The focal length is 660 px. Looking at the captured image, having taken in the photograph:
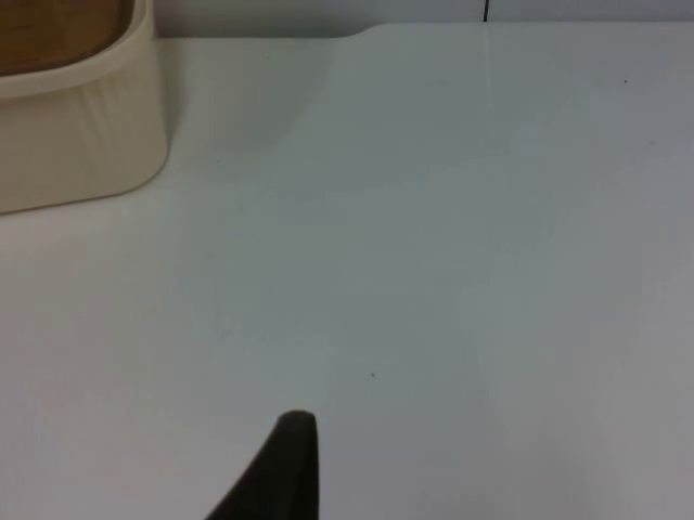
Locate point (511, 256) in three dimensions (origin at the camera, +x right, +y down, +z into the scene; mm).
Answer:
(127, -18, 508)

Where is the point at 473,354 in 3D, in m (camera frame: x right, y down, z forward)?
(0.087, 0.052, 0.452)

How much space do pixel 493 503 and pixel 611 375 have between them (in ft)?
0.40

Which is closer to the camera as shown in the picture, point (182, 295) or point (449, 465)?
point (449, 465)

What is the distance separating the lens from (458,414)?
0.42 m

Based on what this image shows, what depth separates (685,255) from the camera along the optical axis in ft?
1.65

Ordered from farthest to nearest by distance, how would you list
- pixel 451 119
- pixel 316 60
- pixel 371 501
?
pixel 316 60 → pixel 451 119 → pixel 371 501

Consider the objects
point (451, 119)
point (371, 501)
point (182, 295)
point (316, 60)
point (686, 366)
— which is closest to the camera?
point (371, 501)

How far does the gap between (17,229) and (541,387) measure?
429 mm

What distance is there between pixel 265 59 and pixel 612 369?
472 mm

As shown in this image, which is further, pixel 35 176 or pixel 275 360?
pixel 35 176

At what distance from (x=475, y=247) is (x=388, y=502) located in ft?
0.70

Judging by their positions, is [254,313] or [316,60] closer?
[254,313]

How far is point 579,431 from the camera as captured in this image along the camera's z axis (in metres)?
0.41

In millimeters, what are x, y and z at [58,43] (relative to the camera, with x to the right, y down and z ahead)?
(-199, -163, 461)

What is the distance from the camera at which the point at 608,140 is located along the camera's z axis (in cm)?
59.4

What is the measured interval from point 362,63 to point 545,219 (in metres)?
0.28

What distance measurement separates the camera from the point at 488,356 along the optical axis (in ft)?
1.48

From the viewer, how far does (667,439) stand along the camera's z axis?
40.8cm

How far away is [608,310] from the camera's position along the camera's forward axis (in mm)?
472

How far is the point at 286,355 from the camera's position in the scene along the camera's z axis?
1.498 ft

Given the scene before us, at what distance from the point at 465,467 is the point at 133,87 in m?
0.37

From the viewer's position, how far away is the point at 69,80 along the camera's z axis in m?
0.46
